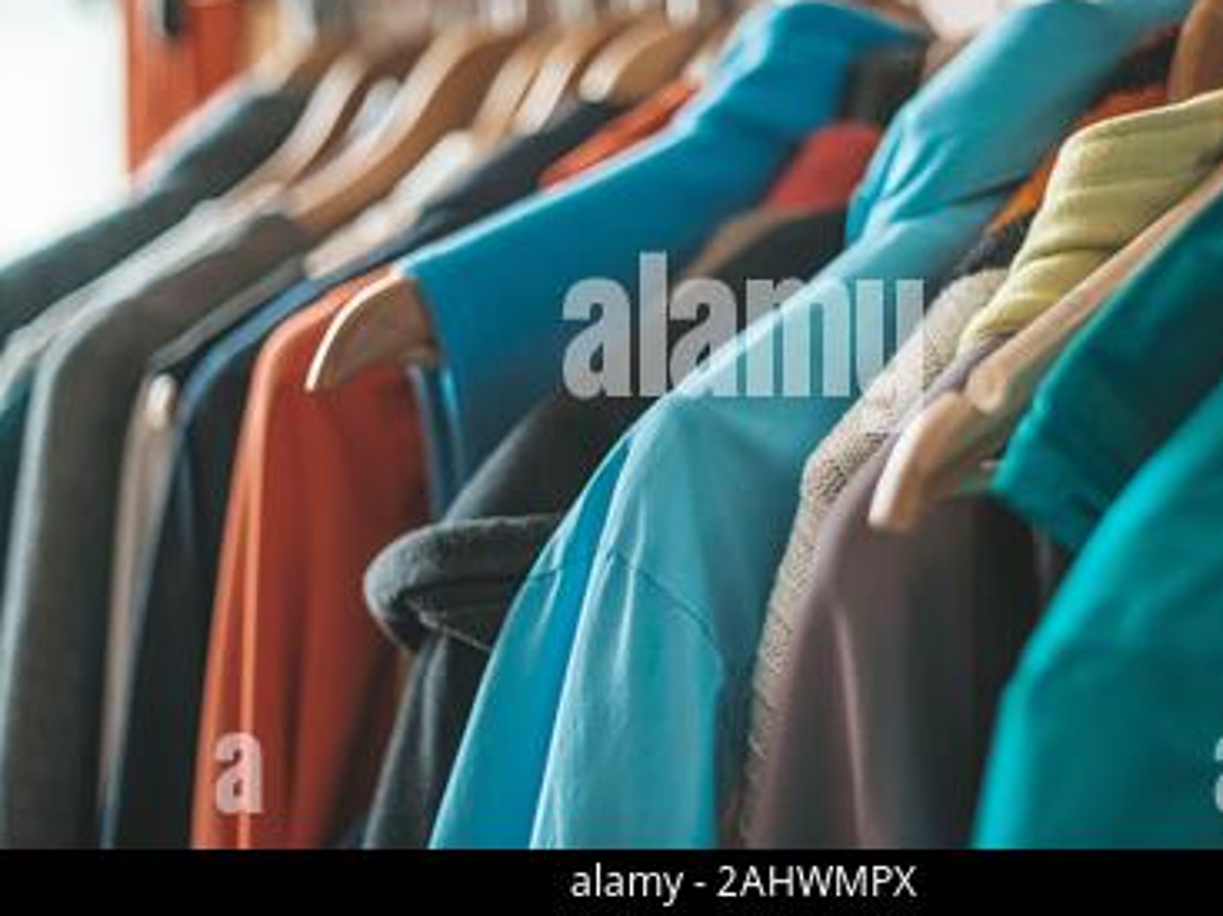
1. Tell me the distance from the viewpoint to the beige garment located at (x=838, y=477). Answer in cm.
166.7
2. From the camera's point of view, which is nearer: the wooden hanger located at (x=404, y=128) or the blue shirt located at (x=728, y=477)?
blue shirt
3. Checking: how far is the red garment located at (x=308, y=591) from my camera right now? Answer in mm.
2045
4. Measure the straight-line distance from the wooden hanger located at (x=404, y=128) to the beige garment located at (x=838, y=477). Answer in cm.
85.0
